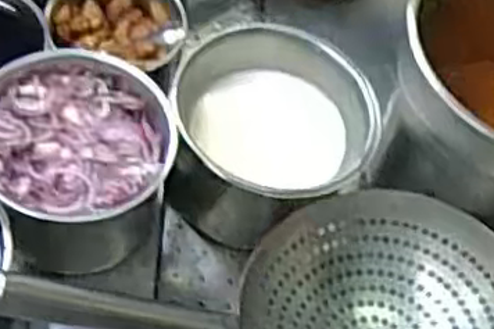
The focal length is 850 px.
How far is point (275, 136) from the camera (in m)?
0.72
